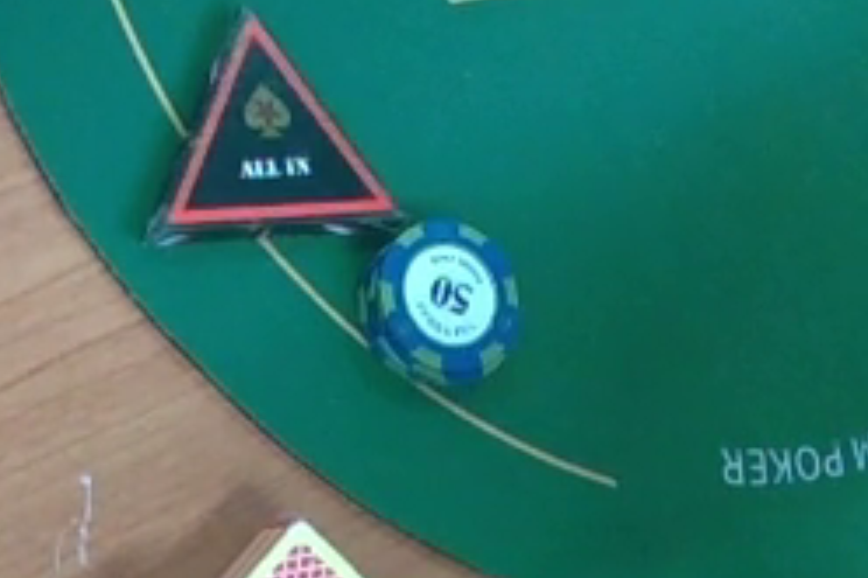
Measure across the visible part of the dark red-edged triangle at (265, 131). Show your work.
Real size ≈ 5.4 cm
Endpoints: (257, 18), (273, 224)
Size in the image = √((273 − 257)² + (224 − 18)²) = 207 px
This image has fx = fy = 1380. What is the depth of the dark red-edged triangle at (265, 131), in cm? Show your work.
Distance = focal length × real size ÷ size in the image = 1380 × 5.4 ÷ 207 = 36.0 cm
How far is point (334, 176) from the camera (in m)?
0.347
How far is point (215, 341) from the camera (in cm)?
33.4
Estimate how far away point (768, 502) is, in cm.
40.1
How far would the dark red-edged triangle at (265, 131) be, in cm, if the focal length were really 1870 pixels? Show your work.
Distance = focal length × real size ÷ size in the image = 1870 × 5.4 ÷ 207 = 48.8 cm
